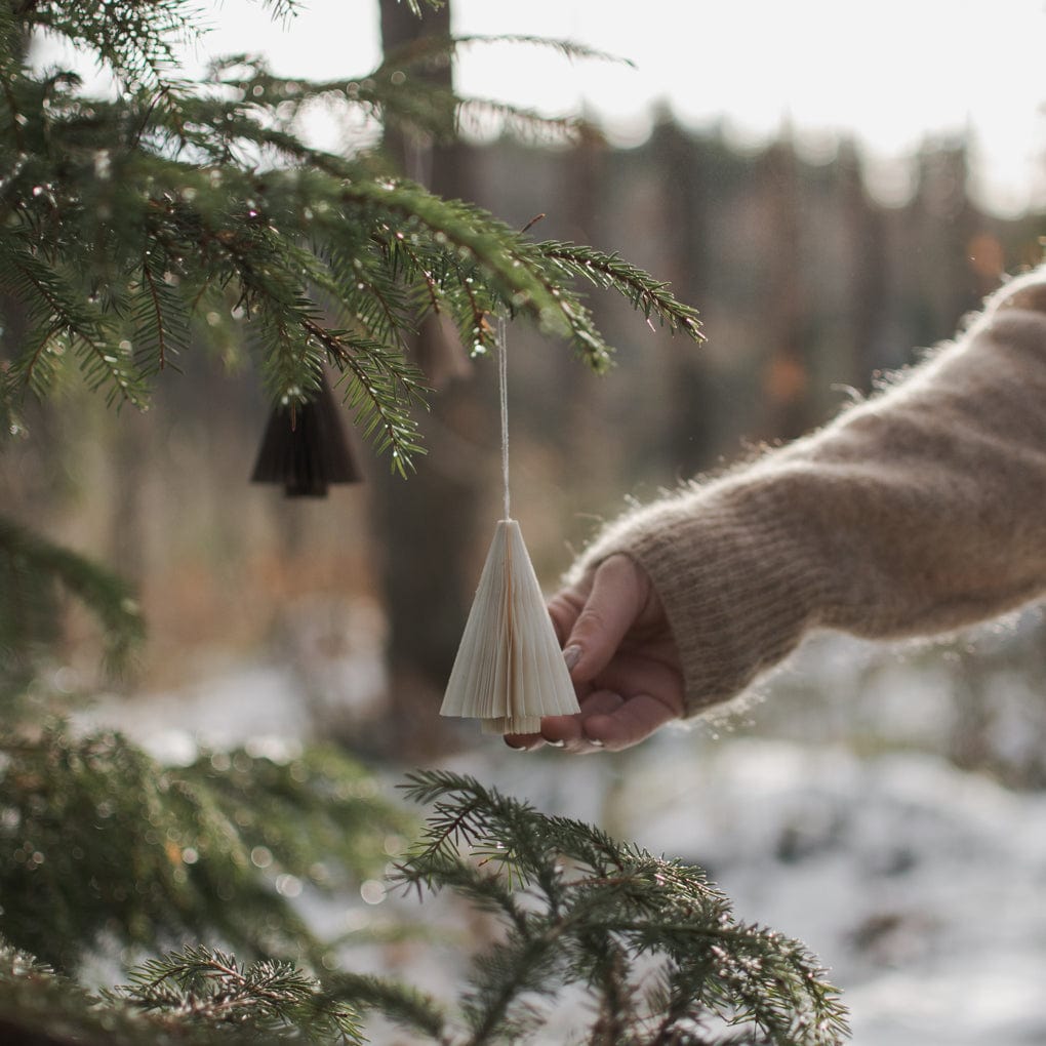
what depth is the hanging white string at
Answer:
Its depth is about 693 mm.
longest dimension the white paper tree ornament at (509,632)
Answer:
I'd say 184 mm.
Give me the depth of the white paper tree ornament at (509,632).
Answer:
663 mm from the camera.
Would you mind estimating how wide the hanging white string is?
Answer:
2 mm
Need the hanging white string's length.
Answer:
Probably 90 mm.
